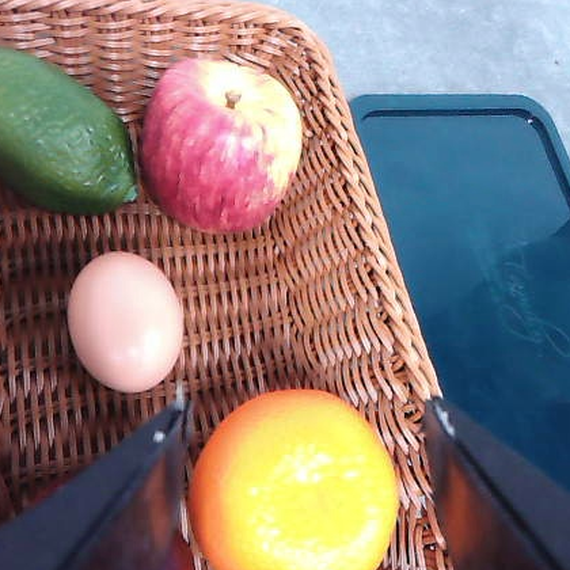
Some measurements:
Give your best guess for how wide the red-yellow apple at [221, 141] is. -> 67 mm
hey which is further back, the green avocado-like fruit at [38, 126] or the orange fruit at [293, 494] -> the green avocado-like fruit
